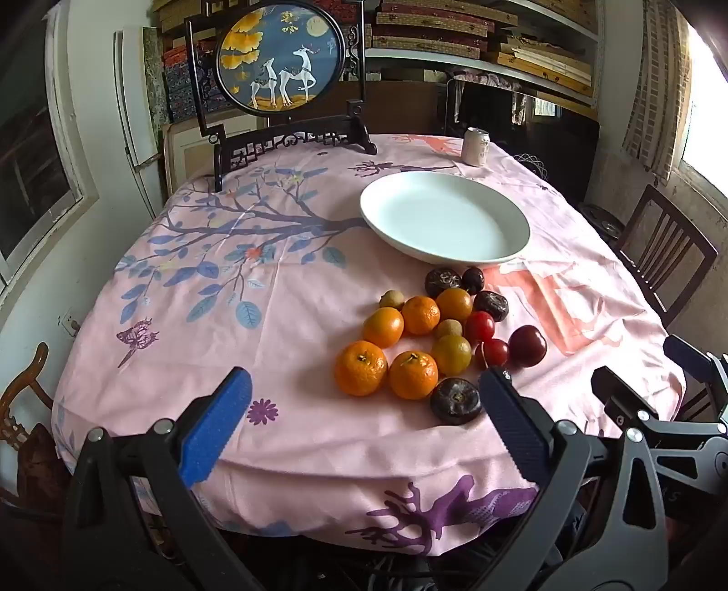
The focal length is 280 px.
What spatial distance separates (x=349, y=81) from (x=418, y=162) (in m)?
0.85

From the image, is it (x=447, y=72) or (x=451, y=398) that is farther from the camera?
(x=447, y=72)

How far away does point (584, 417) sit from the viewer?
179 millimetres

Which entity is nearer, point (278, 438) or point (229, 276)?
point (278, 438)

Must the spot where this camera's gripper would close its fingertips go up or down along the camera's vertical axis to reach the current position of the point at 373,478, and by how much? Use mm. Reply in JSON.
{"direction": "down", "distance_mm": 89}

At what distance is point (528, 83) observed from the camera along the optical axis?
1.02 m

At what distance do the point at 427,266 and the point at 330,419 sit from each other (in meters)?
0.21

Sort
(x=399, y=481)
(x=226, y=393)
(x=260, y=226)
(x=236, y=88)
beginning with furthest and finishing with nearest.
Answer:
(x=236, y=88), (x=260, y=226), (x=399, y=481), (x=226, y=393)

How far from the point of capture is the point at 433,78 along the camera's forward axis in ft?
3.58

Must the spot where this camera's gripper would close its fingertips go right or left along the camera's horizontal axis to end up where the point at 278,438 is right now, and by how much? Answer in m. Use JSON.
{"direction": "left", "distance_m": 0.067}

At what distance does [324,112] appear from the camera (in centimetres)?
113.9

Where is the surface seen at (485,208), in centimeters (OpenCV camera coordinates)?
(20.5, -13.4, 42.7)

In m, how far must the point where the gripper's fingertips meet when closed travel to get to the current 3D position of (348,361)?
0.09

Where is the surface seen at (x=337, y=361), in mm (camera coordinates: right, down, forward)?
(-21, 58, 219)

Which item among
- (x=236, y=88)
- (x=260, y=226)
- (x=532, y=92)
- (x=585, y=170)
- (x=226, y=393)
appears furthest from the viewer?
(x=585, y=170)

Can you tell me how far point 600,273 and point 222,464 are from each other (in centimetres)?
53.5

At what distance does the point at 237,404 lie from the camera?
0.309 ft

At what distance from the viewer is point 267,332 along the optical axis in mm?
267

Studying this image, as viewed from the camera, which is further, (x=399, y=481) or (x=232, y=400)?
(x=399, y=481)

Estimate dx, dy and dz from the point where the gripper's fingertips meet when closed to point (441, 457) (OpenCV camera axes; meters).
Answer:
(0.053, 0.081, 0.031)

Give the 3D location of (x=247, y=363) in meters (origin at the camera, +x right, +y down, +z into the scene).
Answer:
(-0.110, 0.071, 0.240)

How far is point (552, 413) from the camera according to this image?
18.7 centimetres

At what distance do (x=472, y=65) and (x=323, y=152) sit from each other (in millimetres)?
1067

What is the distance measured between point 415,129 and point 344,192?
98.3 centimetres

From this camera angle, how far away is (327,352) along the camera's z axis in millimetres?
253

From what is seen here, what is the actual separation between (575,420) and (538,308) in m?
0.15

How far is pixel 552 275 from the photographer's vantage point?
32.7 cm
